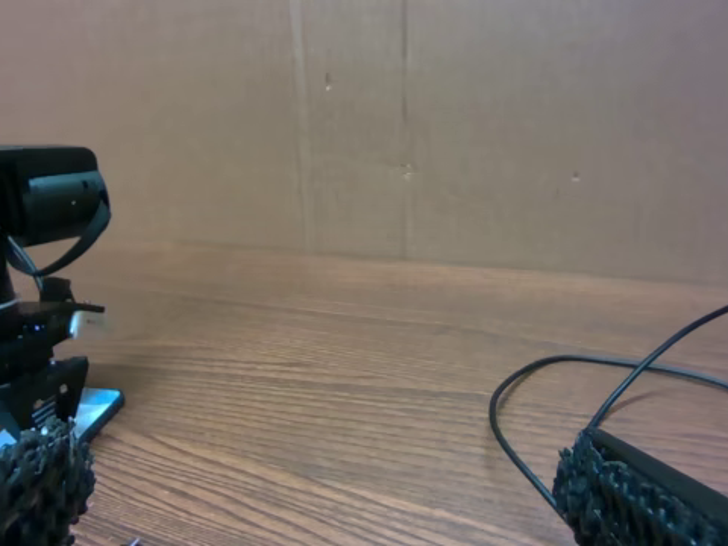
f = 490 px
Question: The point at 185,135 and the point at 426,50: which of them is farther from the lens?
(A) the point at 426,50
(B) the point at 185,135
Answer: B

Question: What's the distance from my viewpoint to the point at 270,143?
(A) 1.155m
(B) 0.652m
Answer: B

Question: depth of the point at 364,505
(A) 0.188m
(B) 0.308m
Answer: B

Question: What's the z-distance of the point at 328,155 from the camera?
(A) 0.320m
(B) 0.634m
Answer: B

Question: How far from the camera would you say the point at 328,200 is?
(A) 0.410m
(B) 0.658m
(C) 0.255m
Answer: B

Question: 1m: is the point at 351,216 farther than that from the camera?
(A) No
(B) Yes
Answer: A

